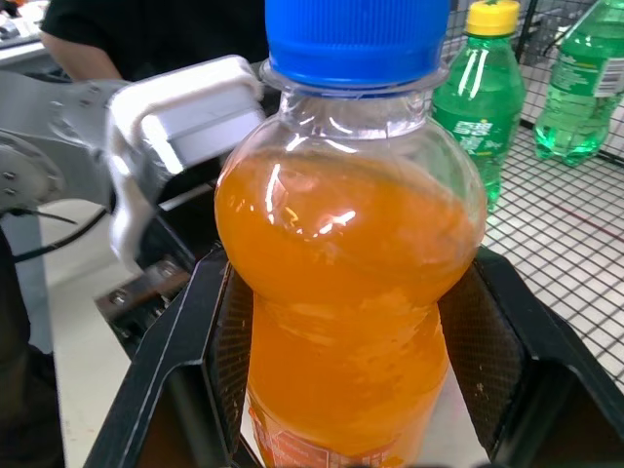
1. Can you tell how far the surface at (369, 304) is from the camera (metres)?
About 0.068 m from the camera.
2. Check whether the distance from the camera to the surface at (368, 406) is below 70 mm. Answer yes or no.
no
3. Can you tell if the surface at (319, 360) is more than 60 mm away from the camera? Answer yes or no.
yes
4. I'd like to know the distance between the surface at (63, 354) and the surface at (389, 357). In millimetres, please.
roughly 256 mm
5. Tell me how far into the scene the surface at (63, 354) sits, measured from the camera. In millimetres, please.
The depth is 256 mm.
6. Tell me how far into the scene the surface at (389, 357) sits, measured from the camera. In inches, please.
The surface at (389, 357) sits about 3.3 in away.
